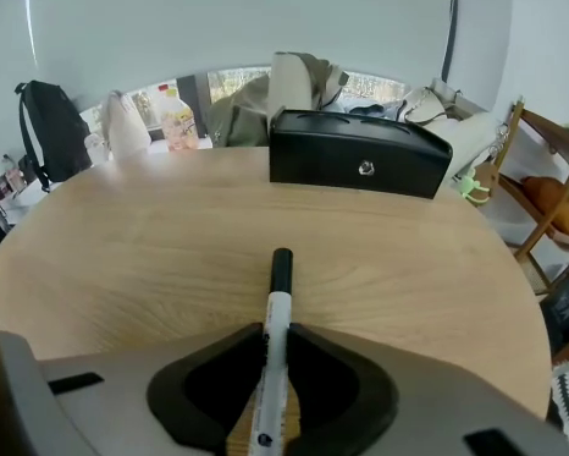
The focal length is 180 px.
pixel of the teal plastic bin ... teal plastic bin not visible
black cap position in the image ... <281, 272>
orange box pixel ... no orange box in view
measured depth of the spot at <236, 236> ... 7 in
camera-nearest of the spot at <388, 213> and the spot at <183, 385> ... the spot at <183, 385>
